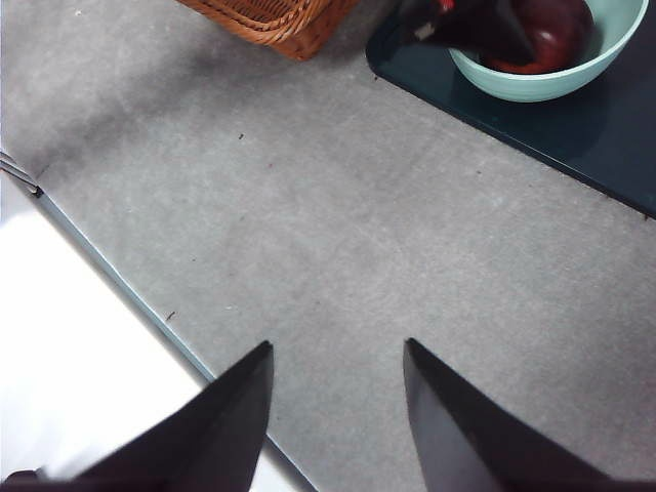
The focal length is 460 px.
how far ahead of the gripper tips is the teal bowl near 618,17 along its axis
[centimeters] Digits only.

21

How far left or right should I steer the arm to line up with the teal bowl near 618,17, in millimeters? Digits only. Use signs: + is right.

174

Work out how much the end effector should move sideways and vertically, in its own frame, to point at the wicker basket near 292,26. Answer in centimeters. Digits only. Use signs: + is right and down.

[-3, -10]

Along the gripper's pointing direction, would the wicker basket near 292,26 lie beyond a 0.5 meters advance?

no

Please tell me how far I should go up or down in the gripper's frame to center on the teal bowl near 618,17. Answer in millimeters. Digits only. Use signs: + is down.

-100

